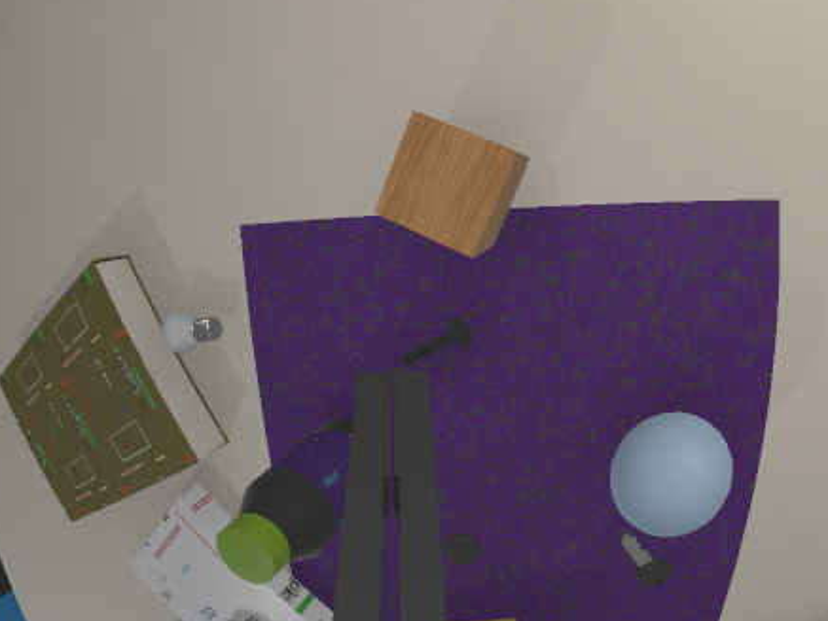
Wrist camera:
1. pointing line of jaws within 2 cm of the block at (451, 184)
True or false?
false
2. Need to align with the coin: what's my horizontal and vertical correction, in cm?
3.7 right and 17.8 down
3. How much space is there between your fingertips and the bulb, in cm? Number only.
20.9
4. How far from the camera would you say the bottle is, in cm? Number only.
21.4
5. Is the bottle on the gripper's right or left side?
left
